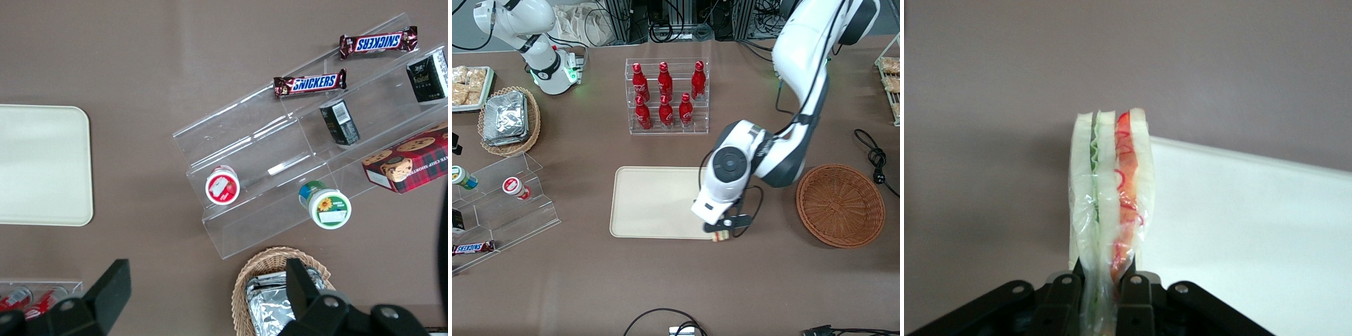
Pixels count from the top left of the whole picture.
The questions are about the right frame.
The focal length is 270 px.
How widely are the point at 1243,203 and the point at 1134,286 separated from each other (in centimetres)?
24.1

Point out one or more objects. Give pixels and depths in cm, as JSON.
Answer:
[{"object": "wrapped sandwich", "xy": [1110, 203], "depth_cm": 13.9}]

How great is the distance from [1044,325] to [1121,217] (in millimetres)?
63

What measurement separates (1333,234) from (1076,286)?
33.7cm

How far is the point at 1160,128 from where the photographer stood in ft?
0.991

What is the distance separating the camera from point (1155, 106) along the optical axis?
11.74 inches

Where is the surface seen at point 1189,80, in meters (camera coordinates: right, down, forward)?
(0.064, -0.098, 0.294)

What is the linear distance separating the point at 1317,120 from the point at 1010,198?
1.181 ft

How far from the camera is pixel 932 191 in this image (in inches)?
12.47

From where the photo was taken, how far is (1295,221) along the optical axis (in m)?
0.318

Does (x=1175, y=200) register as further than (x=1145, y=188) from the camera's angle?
Yes

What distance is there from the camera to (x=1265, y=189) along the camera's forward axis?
0.312 metres

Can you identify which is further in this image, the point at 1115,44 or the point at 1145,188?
the point at 1115,44

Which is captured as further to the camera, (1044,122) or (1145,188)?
(1044,122)

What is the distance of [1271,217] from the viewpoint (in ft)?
1.042

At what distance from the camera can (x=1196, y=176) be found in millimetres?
310

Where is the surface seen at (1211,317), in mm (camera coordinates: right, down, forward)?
(28, 50, 92)

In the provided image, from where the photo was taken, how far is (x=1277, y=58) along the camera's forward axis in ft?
0.948
